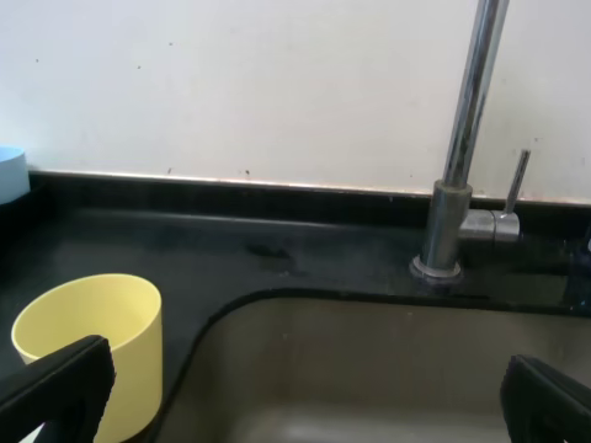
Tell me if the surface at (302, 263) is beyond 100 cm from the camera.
No.

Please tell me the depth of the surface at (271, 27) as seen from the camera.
Roughly 43.5 cm.

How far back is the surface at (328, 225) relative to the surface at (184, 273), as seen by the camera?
Roughly 9.7 cm.

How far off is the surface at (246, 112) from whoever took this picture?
Roughly 47.6 cm.

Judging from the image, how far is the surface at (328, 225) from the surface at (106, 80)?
Roughly 31.2 cm.

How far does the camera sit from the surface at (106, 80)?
Roughly 47.3 cm.

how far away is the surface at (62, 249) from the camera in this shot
Roughly 45.0 cm.

